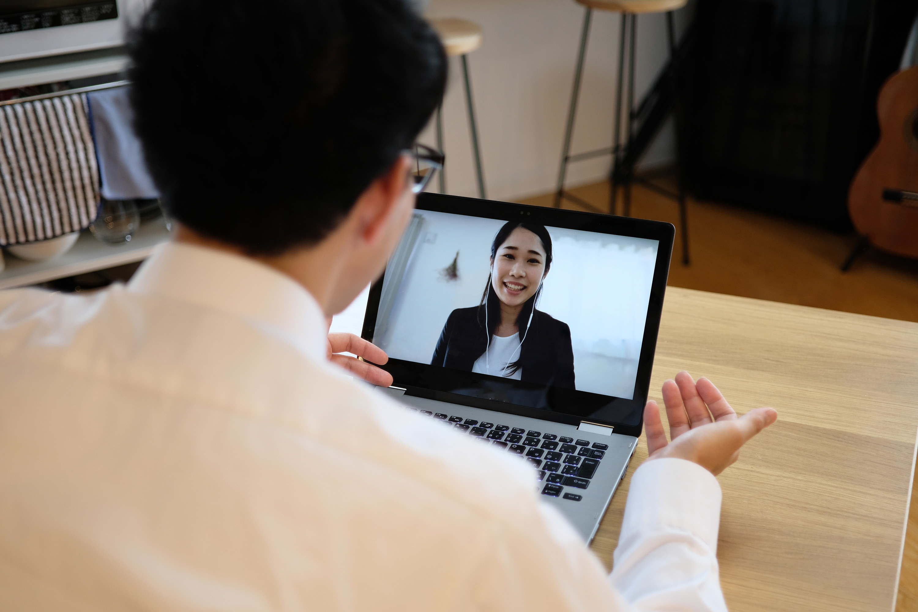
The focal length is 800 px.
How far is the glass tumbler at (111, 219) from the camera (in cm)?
202.1
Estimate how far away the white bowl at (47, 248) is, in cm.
190.4
